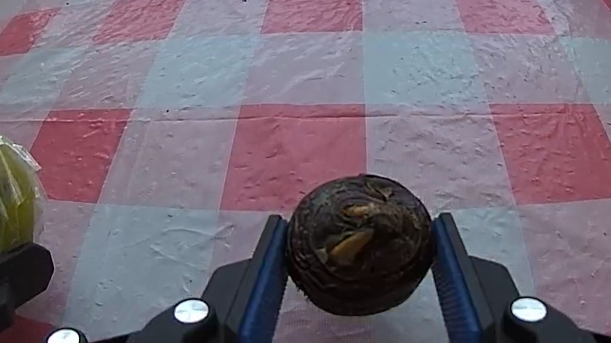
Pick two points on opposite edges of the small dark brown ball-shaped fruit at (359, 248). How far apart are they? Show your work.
Actual size: about 3.7 cm
Edges: (352, 176), (366, 314)
Apparent size = sqrt((366 - 352)^2 + (314 - 176)^2) = 139 px
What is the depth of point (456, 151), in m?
0.181
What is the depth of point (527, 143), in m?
0.184
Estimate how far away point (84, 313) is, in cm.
12.8
